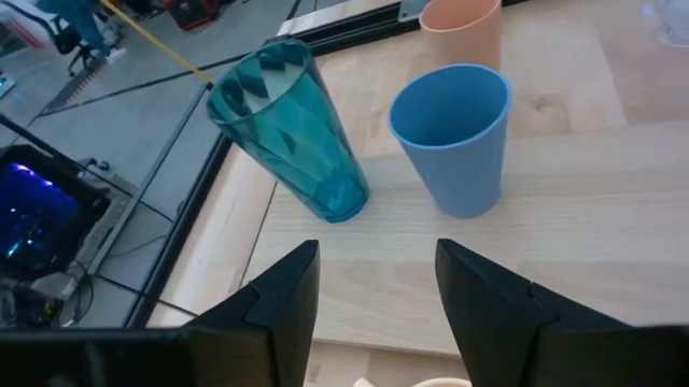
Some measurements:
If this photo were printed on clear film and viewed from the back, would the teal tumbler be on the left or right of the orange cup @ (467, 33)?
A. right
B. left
A
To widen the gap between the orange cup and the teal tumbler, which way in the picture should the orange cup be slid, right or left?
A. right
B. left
A
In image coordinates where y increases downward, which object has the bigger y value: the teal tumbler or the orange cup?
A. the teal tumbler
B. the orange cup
A
